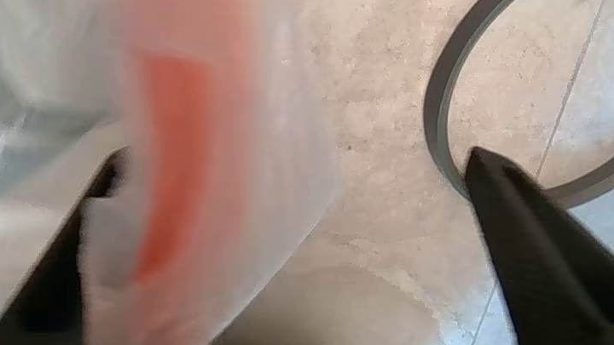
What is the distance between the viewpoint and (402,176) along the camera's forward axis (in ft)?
1.726

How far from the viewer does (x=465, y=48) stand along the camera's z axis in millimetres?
454

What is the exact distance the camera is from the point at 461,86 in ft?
1.595

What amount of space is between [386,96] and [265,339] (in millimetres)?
300

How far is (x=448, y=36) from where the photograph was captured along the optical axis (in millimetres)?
455

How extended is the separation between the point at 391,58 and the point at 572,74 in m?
0.182

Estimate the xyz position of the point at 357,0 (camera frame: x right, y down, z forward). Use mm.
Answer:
(37, -129, 419)

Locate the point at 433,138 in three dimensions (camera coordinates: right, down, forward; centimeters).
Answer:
(11.1, -3.0, 50.0)

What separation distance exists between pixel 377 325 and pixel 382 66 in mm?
323

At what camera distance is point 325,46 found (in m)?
0.432

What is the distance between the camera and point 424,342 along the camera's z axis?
0.682 m

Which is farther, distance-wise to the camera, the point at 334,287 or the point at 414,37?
the point at 334,287

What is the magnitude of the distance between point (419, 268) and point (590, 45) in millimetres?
270

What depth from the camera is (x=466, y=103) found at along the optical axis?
1.638 feet

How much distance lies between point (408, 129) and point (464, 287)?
9.52 inches

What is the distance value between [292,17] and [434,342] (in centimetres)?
45.9

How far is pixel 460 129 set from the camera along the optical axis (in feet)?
1.686

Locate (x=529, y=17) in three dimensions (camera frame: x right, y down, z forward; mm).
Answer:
(181, -127, 467)

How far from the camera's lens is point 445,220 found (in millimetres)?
574
